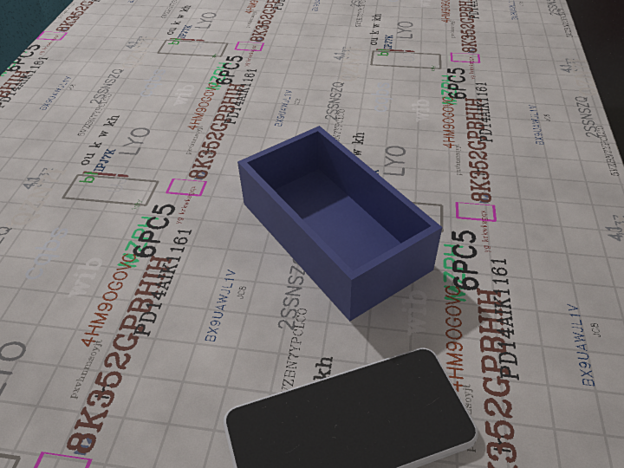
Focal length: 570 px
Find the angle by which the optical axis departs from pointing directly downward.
approx. 43 degrees
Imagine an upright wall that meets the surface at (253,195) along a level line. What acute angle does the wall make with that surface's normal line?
approx. 90 degrees
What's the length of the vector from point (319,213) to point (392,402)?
approx. 18.8 cm
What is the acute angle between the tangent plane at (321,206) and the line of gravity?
approx. 90 degrees
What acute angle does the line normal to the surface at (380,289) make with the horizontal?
approx. 0 degrees
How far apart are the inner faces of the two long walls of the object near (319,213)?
approx. 7.5 cm
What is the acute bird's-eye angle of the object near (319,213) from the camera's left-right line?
approx. 55 degrees
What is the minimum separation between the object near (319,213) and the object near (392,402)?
approx. 4.2 cm
